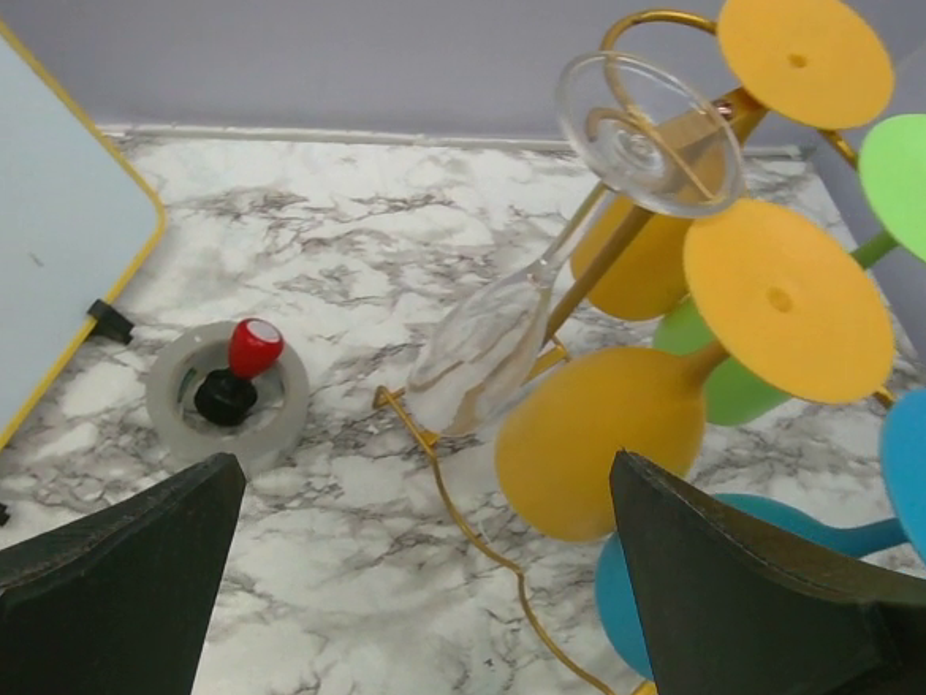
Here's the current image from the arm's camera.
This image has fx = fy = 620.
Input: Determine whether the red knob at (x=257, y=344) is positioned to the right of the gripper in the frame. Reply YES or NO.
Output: NO
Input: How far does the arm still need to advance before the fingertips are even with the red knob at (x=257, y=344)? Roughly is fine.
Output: Approx. 21 cm
